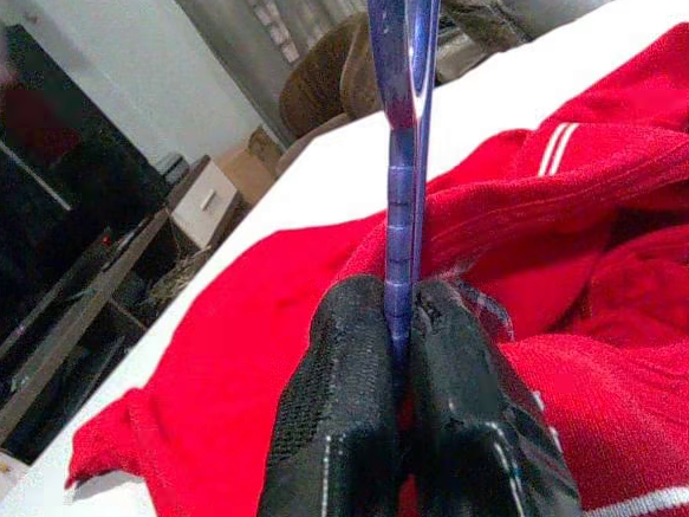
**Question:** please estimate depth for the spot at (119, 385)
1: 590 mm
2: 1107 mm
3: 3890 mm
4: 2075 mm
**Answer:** 1: 590 mm

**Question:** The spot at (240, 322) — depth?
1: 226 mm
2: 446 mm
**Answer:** 2: 446 mm

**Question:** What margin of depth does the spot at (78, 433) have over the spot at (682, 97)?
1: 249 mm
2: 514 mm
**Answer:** 1: 249 mm

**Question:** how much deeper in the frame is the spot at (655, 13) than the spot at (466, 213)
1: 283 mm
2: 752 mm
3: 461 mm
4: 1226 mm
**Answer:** 1: 283 mm

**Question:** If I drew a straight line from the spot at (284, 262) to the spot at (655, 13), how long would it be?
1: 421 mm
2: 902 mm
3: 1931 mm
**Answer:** 1: 421 mm

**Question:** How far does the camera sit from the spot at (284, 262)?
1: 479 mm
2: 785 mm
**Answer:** 1: 479 mm

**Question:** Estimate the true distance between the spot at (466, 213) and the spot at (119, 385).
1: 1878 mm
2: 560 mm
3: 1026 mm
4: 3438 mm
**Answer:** 2: 560 mm

